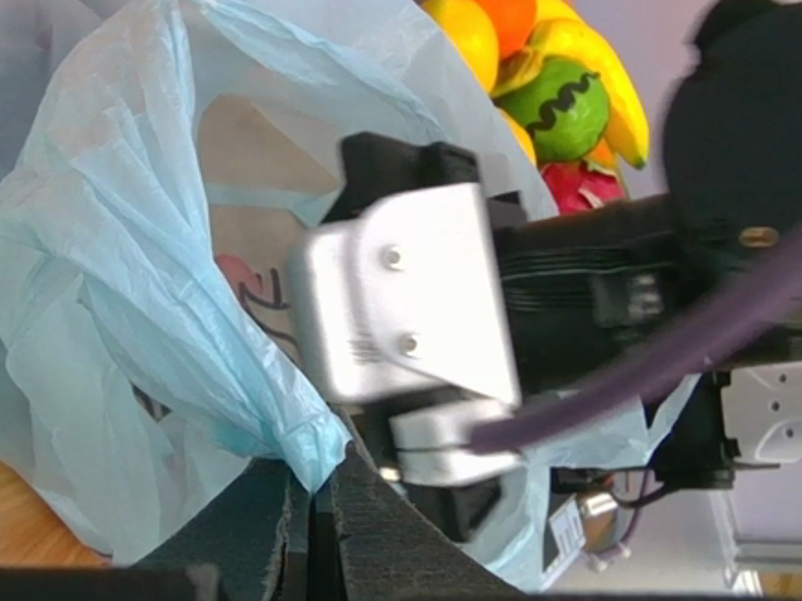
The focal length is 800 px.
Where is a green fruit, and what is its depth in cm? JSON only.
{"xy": [559, 107], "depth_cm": 57.7}
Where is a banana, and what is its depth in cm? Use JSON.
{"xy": [565, 37], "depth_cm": 60.5}
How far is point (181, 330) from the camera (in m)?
0.119
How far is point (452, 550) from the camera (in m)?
0.083
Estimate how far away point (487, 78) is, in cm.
51.9
